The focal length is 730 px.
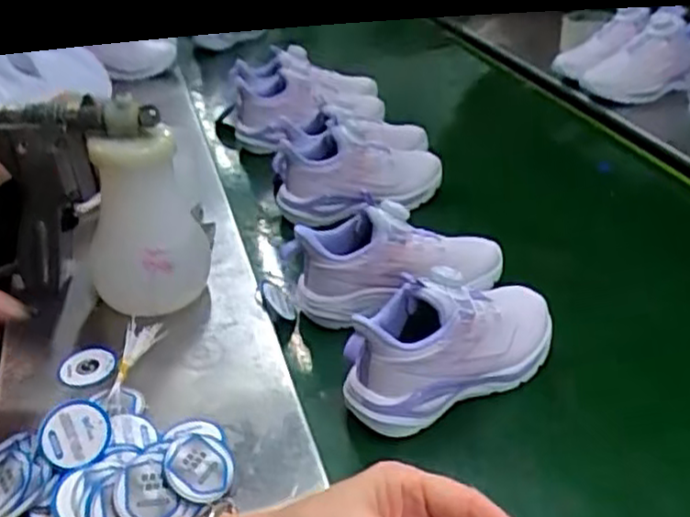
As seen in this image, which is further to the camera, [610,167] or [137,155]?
[610,167]

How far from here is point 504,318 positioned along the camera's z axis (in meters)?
0.592

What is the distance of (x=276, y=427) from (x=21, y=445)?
7.07 inches

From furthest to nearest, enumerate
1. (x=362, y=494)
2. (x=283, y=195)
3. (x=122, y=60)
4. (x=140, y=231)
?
(x=122, y=60), (x=283, y=195), (x=140, y=231), (x=362, y=494)

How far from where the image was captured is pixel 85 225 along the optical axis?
30.12 inches

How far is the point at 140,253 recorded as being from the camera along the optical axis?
62.8 cm

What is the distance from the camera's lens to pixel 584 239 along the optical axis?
796 mm

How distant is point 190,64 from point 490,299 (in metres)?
0.844

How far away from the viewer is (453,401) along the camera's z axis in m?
0.582

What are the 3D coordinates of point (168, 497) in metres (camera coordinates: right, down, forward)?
(-0.115, 0.155, 0.475)

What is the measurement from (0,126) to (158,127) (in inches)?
5.05

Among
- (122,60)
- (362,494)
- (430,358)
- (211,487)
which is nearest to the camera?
(362,494)

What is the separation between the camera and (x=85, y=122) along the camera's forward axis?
23.86 inches

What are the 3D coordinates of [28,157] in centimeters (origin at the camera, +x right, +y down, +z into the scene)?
(-26.1, -8.4, 60.4)

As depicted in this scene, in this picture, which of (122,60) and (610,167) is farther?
(122,60)

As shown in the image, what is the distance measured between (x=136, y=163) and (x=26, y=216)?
133 millimetres

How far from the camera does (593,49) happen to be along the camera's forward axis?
35.07 inches

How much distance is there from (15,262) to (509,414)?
46.3 cm

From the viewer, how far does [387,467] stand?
1.146ft

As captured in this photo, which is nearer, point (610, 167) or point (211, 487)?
point (211, 487)

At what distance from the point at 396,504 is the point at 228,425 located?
0.251 meters

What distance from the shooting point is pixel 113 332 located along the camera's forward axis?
688 millimetres

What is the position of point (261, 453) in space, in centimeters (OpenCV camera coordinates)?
(-6.1, 14.2, 53.3)
